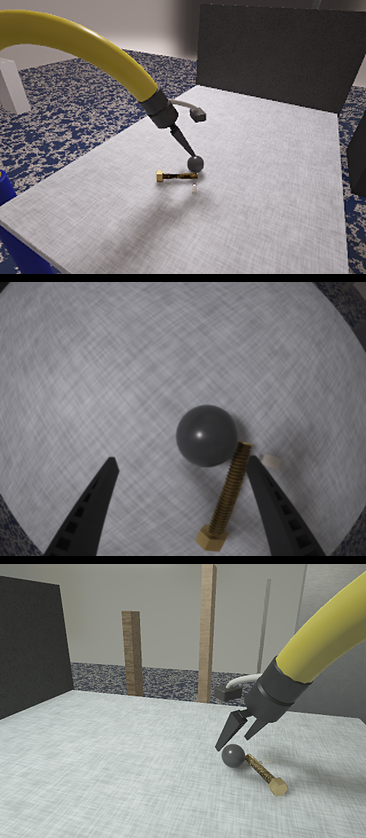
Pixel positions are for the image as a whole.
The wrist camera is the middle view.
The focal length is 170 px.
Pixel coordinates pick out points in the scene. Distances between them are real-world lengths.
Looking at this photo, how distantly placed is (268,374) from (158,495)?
0.196 metres

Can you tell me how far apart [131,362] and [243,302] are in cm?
18.1

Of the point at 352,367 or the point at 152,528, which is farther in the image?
the point at 352,367

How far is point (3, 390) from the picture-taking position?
171mm

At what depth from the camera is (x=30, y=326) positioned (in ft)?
0.587

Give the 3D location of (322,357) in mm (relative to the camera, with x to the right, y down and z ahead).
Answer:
(228, -100, 188)

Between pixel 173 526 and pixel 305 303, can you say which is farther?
pixel 305 303

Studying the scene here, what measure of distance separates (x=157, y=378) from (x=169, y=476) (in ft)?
0.359

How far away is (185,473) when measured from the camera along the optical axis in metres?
0.174

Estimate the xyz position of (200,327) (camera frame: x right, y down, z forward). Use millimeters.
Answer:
(22, -114, 184)

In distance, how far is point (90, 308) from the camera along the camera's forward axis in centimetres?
18.2

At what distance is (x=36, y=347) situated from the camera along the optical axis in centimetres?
17.7

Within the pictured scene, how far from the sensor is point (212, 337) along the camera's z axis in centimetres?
18.3

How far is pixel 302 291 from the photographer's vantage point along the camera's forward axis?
7.74 inches

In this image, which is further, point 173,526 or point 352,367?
point 352,367

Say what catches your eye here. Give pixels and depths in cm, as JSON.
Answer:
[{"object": "ball", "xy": [207, 436], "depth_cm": 12.0}, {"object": "bolt", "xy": [226, 501], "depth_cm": 15.2}]

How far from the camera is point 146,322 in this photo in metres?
0.182

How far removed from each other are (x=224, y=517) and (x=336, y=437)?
215 mm
